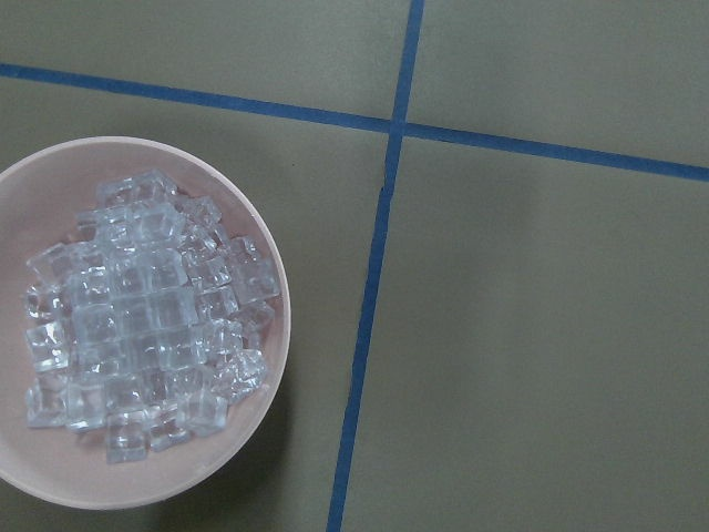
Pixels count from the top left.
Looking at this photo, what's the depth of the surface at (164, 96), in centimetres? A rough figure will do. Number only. 38
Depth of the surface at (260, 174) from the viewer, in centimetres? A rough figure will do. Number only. 38
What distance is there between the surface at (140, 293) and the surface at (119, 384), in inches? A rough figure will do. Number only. 2
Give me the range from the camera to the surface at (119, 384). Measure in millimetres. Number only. 318
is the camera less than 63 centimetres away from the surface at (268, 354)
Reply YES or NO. YES
